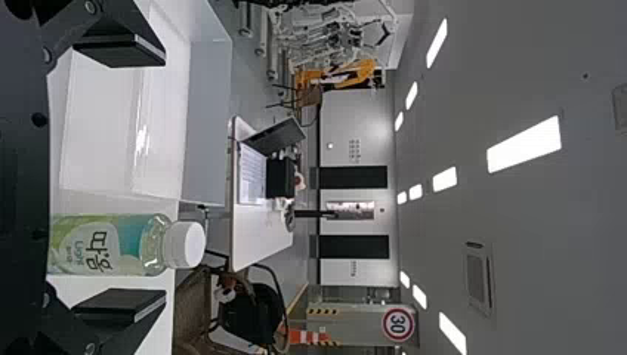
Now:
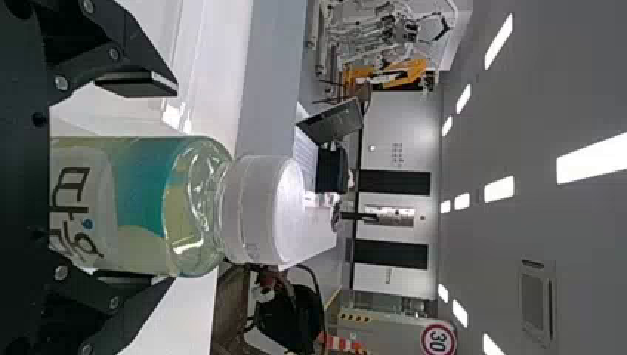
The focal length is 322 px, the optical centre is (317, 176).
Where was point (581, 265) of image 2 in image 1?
[510, 242]
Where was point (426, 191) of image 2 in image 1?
[384, 184]
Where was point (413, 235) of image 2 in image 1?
[374, 227]
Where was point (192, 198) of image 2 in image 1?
[148, 238]
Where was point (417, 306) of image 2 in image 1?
[383, 295]
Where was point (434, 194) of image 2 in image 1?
[391, 186]
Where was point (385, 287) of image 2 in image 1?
[350, 279]
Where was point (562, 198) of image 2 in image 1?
[495, 185]
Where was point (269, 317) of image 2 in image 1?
[232, 314]
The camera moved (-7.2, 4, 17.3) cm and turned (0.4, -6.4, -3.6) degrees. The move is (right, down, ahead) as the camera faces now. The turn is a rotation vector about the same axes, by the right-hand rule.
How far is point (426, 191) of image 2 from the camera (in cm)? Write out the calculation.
In image 1: (384, 184)
Lens distortion: small
Without the rotation = (384, 184) rotated by (-0.4, 6.4, 3.6) degrees = (422, 192)
Disparity in x = 422 - 426 = -4 px, too small to triangulate
Depth by eye ≈ 715.6 cm
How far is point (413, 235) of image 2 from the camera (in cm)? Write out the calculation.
In image 1: (374, 227)
Lens distortion: small
Without the rotation = (374, 227) rotated by (-0.4, 6.4, 3.6) degrees = (409, 235)
Disparity in x = 409 - 413 = -4 px, too small to triangulate
Depth by eye ≈ 726.0 cm
